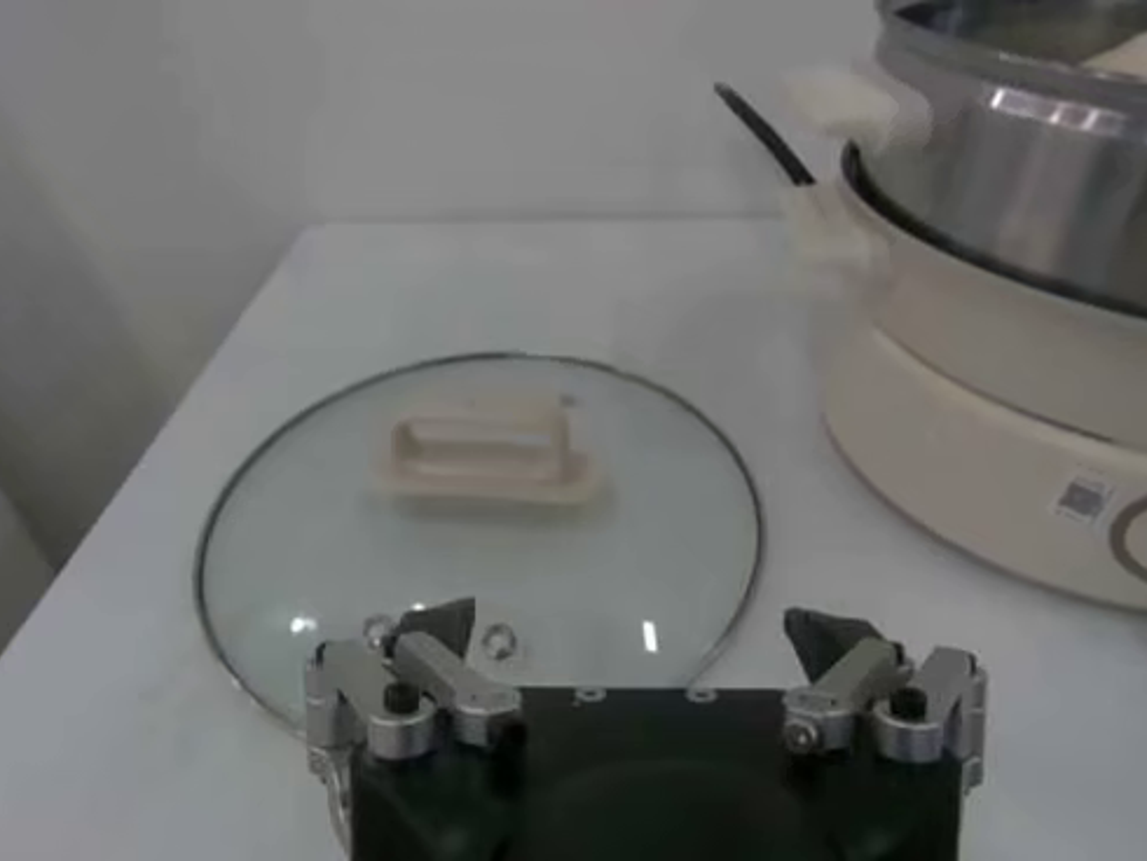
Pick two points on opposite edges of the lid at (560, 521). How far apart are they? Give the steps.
Real span ≈ 28.2 cm
Edge pixels: (200, 558), (757, 501)
Span in pixels = √((757 - 200)² + (558 - 501)²) = 560 px
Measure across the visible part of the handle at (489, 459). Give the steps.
Real span ≈ 5.1 cm
Edge pixels: (488, 498), (493, 396)
Span in pixels = √((493 - 488)² + (498 - 396)²) = 102 px
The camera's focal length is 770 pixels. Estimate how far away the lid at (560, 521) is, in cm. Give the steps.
Depth = focal length · real span / span in pixels = 770 · 28.2 / 560 = 38.8 cm
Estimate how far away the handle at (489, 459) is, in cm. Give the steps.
Depth = focal length · real span / span in pixels = 770 · 5.1 / 102 = 38.5 cm
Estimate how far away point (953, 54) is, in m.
0.279
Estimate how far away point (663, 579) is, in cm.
36.3
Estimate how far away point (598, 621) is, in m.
0.345
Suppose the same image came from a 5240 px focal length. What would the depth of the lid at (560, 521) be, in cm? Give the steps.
Depth = focal length · real span / span in pixels = 5240 · 28.2 / 560 = 263.9 cm
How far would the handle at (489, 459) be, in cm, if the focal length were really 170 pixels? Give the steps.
Depth = focal length · real span / span in pixels = 170 · 5.1 / 102 = 8.5 cm
